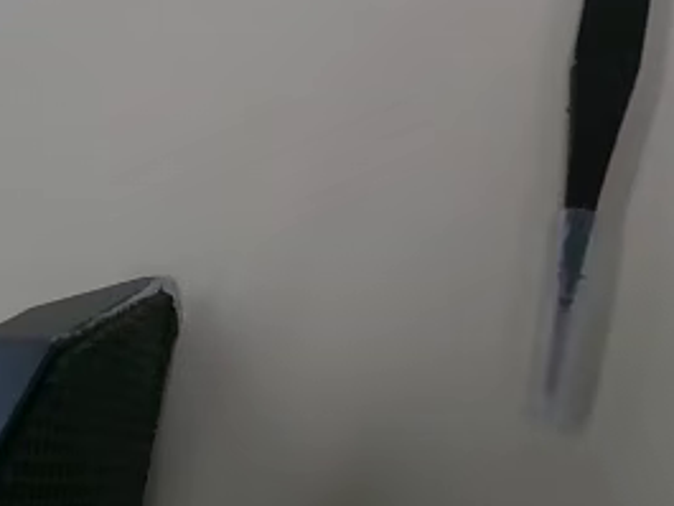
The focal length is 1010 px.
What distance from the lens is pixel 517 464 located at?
9.5cm

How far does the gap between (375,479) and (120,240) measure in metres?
0.038

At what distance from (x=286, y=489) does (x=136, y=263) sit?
3.0 centimetres

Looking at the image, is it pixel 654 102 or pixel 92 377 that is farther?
pixel 654 102

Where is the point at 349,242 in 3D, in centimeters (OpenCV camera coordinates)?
(0.1, -0.1, 10.8)

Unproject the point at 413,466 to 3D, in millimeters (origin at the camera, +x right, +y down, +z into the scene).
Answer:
(7, 20, 96)

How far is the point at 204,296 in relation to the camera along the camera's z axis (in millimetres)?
106

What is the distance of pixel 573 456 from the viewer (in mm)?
95

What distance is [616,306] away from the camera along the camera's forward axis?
102mm

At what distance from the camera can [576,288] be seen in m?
0.103

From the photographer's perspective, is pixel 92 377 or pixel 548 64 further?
pixel 548 64

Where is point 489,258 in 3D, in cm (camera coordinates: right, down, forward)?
(1.6, 0.0, 10.6)

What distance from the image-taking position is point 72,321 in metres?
0.081

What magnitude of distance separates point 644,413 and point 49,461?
0.056 metres

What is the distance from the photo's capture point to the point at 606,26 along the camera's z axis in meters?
0.116

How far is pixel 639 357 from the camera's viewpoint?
0.100m

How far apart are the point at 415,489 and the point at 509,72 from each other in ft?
0.165

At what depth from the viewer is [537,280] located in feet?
0.342

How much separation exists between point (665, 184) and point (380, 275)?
0.110 ft
